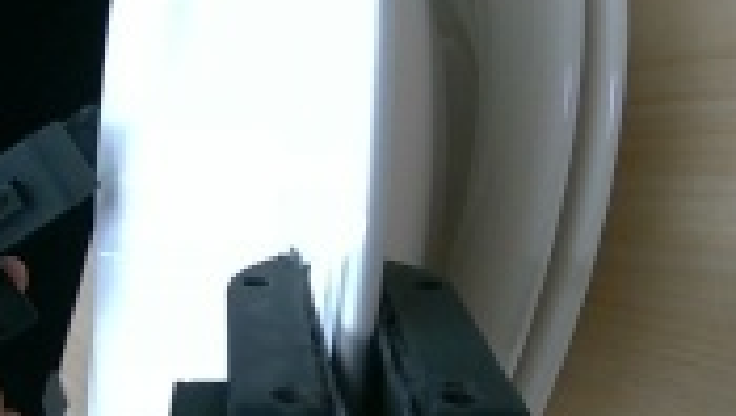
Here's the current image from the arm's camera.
Operator: How far apart are the top plate seen at [246, 23] and the spot at pixel [363, 208] in real space, point to point?
Robot: 0.138 meters
Operator: Tell me the distance from the viewpoint to the spot at pixel [397, 401].
Robot: 0.082 meters
Operator: Distance of the top plate seen at [246, 23] from the lens?
Robot: 0.220 meters
Operator: Estimate the true distance between the spot at pixel [582, 81] and the spot at pixel [611, 266].
Robot: 0.050 meters
Operator: Now find how far the spot at pixel [397, 401] is from the spot at pixel [616, 384].
Robot: 0.092 meters
Operator: Is the spot at pixel [704, 195] more in the foreground than the spot at pixel [582, 81]?
Robot: No
